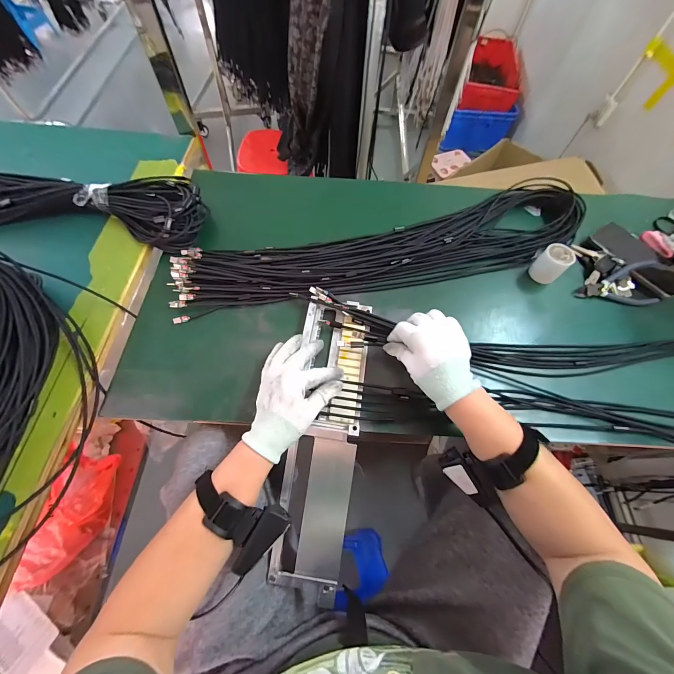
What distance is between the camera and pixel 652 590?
25.4 cm

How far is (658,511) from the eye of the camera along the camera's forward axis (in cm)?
92.5

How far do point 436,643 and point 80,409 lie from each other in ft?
1.787

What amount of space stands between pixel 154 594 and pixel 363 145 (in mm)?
994

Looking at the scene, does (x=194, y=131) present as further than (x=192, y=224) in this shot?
Yes

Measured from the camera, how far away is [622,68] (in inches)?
41.60

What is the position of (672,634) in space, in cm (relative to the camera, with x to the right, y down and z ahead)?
(24.7, 21.9, 21.9)

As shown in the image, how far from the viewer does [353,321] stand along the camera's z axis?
18.18 inches

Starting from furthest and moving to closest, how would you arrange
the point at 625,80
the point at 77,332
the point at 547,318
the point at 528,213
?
the point at 625,80, the point at 528,213, the point at 547,318, the point at 77,332

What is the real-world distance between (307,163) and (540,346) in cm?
97.6

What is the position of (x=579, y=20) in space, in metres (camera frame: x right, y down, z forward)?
(1.013, -1.320, 1.239)

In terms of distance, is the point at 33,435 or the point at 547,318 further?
the point at 547,318

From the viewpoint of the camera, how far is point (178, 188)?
20.32 inches

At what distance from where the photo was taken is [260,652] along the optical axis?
0.341m

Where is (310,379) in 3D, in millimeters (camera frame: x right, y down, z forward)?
(-34, 54, 379)

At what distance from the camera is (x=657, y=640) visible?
21.2cm

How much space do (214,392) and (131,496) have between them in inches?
18.11

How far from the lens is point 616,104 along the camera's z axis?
1.082 meters

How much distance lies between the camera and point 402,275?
1.634ft

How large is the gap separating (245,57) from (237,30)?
0.087m

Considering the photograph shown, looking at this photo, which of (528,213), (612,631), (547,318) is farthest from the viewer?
(528,213)

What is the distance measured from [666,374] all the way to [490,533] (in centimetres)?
39.6

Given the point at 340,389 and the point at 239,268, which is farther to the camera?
the point at 239,268
